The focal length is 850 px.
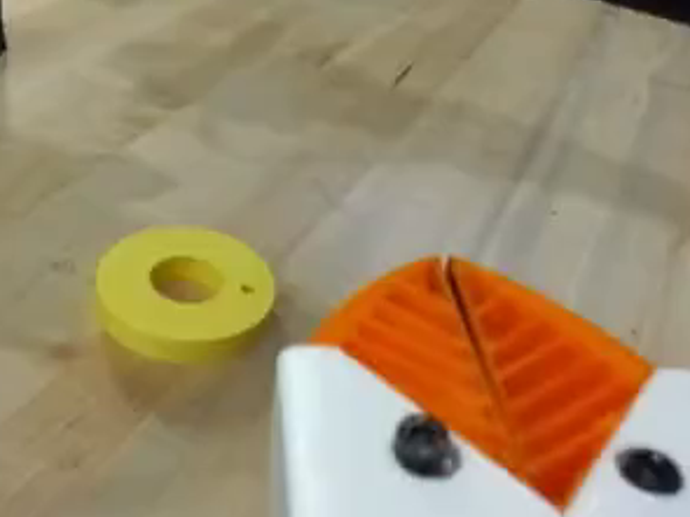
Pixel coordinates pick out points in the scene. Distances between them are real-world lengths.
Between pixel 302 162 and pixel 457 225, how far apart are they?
0.354 ft

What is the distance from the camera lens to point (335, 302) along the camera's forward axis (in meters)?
0.452

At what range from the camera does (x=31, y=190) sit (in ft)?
1.564

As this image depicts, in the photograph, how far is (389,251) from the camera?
1.636 ft

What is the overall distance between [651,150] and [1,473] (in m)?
0.531

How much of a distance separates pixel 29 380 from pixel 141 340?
53 millimetres

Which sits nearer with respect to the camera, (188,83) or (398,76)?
(188,83)

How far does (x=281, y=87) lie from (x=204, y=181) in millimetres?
154

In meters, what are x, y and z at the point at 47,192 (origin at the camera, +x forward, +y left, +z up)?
(0.478, 0.173, 0.038)

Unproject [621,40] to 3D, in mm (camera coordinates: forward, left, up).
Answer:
(856, -262, 210)

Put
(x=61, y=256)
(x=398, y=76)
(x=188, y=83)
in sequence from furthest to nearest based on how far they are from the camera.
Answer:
(x=398, y=76)
(x=188, y=83)
(x=61, y=256)

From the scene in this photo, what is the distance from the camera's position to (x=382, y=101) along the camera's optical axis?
65.7cm

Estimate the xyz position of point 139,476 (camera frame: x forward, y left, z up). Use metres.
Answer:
(0.338, 0.083, -0.088)

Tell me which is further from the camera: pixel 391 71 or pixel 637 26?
pixel 637 26

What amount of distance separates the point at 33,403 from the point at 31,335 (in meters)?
0.043

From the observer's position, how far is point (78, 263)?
1.425ft

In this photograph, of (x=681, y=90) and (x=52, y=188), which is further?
(x=681, y=90)

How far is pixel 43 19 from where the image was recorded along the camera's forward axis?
663mm

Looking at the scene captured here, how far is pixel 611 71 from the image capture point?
789 mm

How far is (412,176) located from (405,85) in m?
0.142

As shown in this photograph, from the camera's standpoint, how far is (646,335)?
1.589 ft

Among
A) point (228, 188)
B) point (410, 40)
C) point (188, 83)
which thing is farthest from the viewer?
point (410, 40)

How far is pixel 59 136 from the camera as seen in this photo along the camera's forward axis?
529 mm
